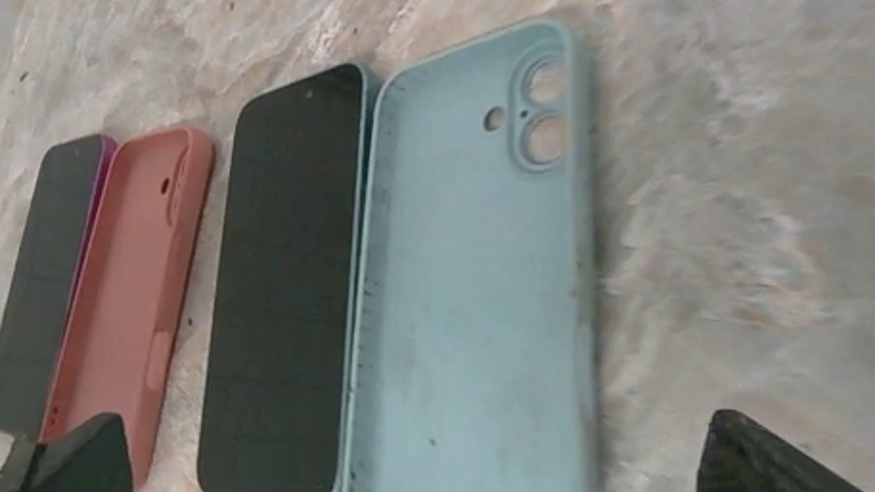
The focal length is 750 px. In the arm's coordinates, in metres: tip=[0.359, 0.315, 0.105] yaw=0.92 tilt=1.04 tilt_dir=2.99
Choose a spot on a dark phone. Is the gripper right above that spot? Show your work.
Dark phone: pixel (41, 286)
Spot straight below the gripper: (696, 475)
Error right in the image ≈ -0.304 m
Error up in the image ≈ 0.092 m
Image right, in the arm's axes = (cos(yaw), sin(yaw)) = (cos(0.92), sin(0.92)) = (0.606, 0.796)
Image up, in the arm's axes = (-sin(yaw), cos(yaw)) = (-0.796, 0.606)
Move = error right × image right + error up × image up = -0.304 × (0.606, 0.796) + 0.092 × (-0.796, 0.606) = (-0.257, -0.186) m
Goal = tip + move = (0.359, 0.315) + (-0.257, -0.186) = (0.102, 0.129) m
Length of the move = √((-0.257)² + (-0.186)²) = 0.317 m
Lined up (within 0.02 m)? 0.317 ≥ 0.02, so no
